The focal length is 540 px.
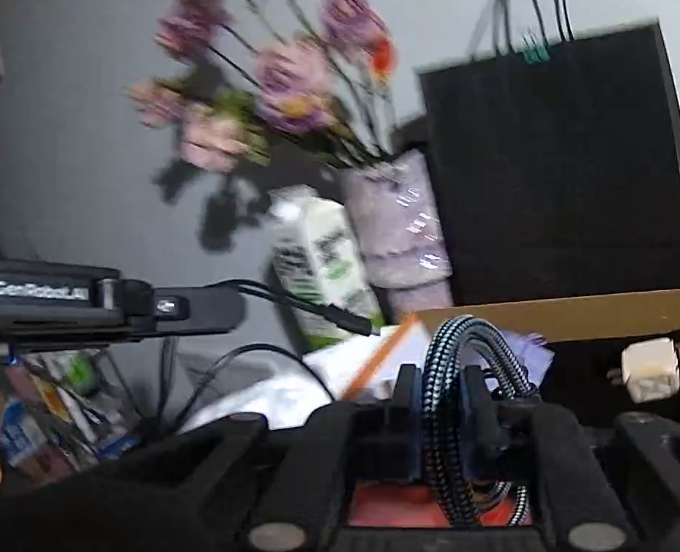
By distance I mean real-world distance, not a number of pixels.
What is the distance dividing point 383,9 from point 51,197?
4.617 feet

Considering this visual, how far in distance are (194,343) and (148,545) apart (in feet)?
4.430

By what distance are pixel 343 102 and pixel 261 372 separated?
0.769 meters

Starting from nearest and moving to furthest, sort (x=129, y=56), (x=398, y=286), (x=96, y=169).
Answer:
1. (x=398, y=286)
2. (x=129, y=56)
3. (x=96, y=169)

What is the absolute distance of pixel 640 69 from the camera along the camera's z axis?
37.3 centimetres

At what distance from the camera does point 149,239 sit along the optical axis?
1255mm

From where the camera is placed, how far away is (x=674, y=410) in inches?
13.80

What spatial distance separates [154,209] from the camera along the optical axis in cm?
118.4

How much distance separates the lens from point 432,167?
582 millimetres

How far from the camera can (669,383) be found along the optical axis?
0.359 metres

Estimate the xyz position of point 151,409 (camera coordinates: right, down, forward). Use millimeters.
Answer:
(-685, 473, 1825)

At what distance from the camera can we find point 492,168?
1.693 feet

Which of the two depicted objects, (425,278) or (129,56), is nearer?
(425,278)

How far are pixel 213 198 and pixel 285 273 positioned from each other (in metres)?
0.399

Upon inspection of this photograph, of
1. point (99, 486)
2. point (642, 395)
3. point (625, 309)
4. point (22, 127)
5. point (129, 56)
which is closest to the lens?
point (99, 486)

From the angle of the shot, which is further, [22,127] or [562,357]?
[22,127]

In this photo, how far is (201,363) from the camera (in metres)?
1.366

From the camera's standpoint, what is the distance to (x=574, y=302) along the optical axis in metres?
0.455

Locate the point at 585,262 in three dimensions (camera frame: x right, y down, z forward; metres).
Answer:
(0.236, -0.012, 0.487)

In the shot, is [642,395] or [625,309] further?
[625,309]

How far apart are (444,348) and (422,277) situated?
0.506 metres

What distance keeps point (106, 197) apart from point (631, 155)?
125.8 cm

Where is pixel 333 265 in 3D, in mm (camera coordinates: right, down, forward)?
(-8, -12, 655)
